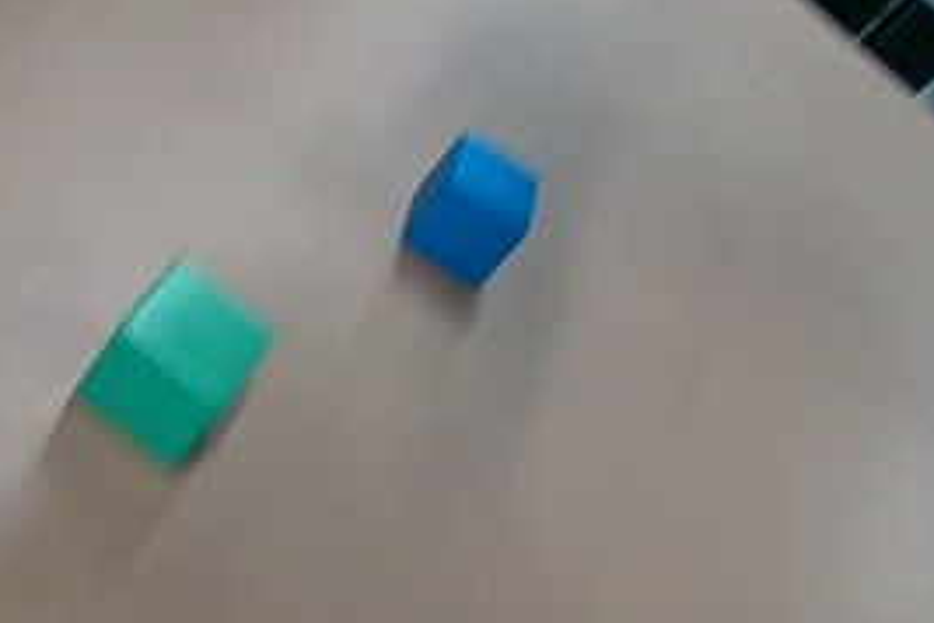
To pick up the green cube near <173, 372>, how wide is it across, in meters? Just the number.
0.067
Width across the blue cube near <467, 225>, please. Use meters. Just the number.
0.060
please estimate depth for the green cube near <173, 372>
Use meters. Just the number.
0.506
Depth estimate for the blue cube near <467, 225>, please. Use meters. Just the number.
0.705
